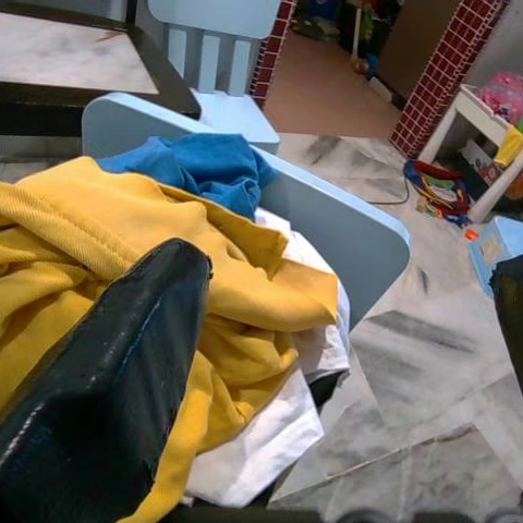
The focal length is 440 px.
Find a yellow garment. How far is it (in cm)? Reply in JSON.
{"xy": [512, 144], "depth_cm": 168.1}
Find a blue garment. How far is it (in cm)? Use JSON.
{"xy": [217, 168], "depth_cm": 40.1}
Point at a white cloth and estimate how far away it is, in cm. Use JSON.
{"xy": [229, 474], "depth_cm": 24.6}
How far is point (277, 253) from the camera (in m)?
0.333
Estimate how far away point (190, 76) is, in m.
1.230
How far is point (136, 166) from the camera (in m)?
0.361
